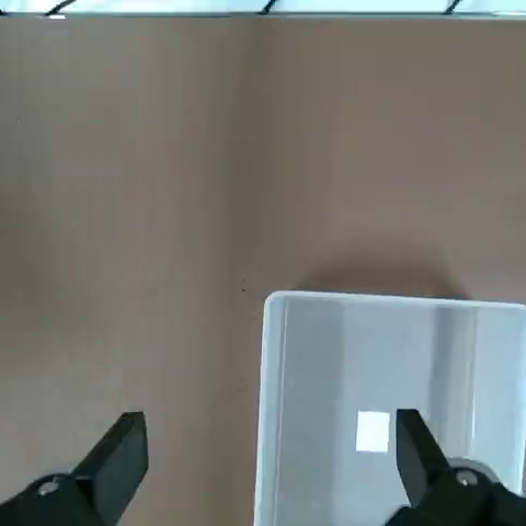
(1) How far in the gripper's pointing direction does the small white label at (x=374, y=422) lie beyond the fingertips? In cm, please. Round it.
Solution: 30 cm.
(2) sideways + vertical offset from gripper axis to the small white label at (x=374, y=422)
In cm, please. Round it.
Solution: 9 cm right, then 16 cm down.
